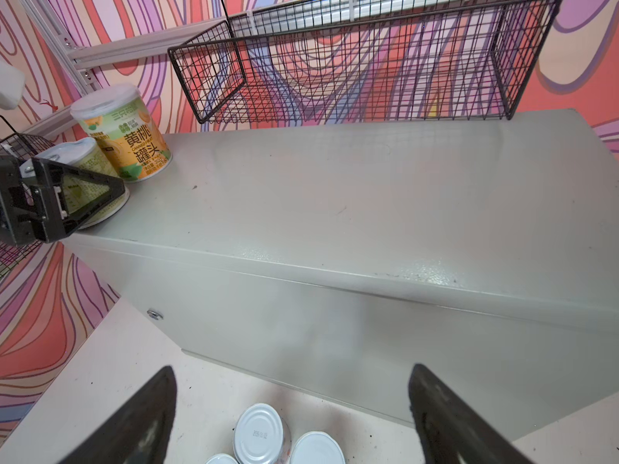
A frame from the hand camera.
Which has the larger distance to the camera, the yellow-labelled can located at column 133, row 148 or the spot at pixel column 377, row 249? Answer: The yellow-labelled can located at column 133, row 148
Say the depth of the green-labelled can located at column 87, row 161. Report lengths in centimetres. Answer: 24.4 centimetres
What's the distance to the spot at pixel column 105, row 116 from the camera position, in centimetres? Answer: 26.3 centimetres
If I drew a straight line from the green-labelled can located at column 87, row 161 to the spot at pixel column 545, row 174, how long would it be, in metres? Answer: 0.404 metres
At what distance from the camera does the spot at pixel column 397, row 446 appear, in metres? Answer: 0.393 metres
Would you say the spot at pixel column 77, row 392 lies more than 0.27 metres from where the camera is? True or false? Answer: True
